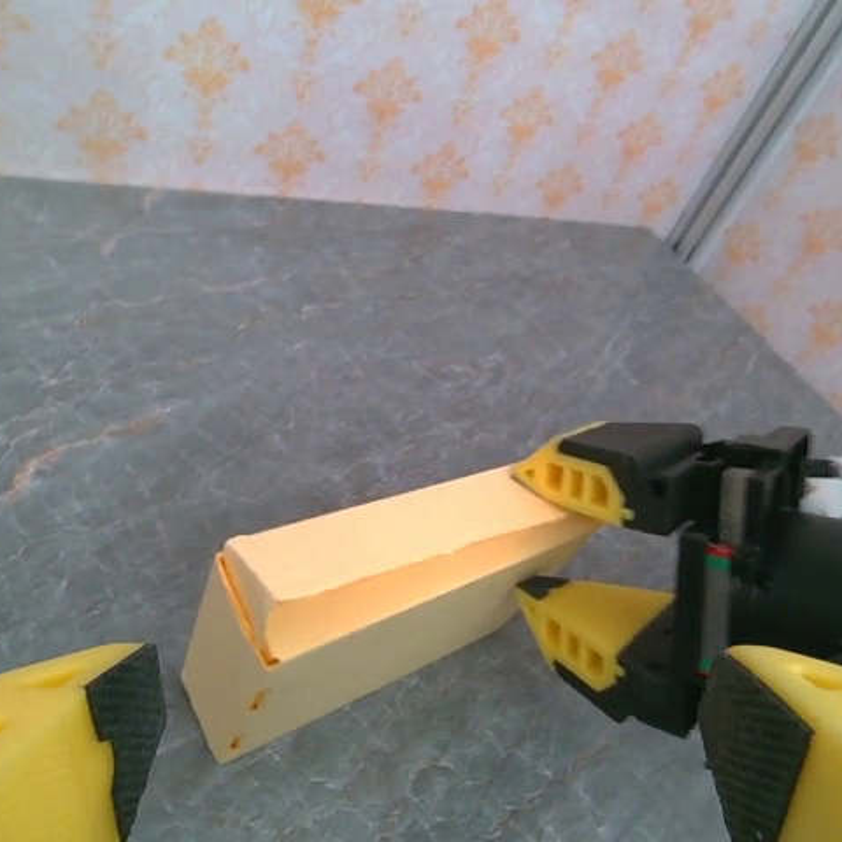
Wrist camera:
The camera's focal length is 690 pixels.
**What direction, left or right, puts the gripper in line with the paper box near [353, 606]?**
Should be left.

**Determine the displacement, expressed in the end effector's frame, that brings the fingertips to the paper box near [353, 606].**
The gripper should go 2.7 cm to the left, 7.6 cm down and 10.2 cm forward.

